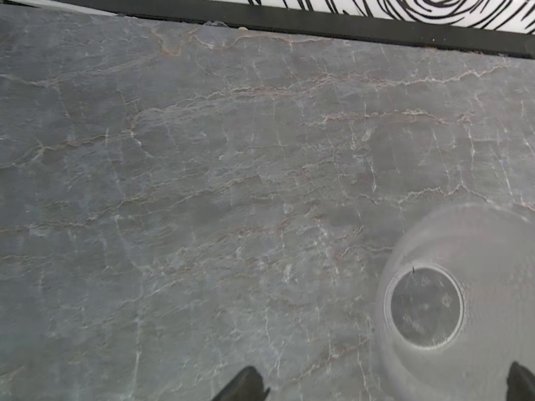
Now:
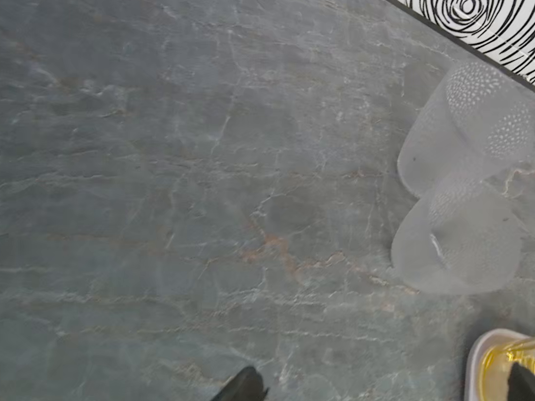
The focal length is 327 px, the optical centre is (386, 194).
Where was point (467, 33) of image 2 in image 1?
[462, 13]
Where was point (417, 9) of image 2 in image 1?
[379, 14]
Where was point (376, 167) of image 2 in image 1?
[355, 333]
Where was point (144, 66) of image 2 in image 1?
[21, 330]
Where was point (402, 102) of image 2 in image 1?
[376, 201]
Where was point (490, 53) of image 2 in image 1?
[506, 25]
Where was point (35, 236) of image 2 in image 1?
out of view
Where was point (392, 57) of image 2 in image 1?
[348, 130]
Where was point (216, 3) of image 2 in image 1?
[92, 181]
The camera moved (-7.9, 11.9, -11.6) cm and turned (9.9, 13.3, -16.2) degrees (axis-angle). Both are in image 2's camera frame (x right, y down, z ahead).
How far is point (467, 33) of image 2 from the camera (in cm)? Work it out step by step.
Same point in image 1: (462, 13)
Lens distortion: small, but non-square pixels can throw off triangulation
Estimated depth ≈ 43.4 cm
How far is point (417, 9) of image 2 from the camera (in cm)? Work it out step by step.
Same point in image 1: (379, 14)
Lens distortion: small, but non-square pixels can throw off triangulation
Estimated depth ≈ 41.9 cm
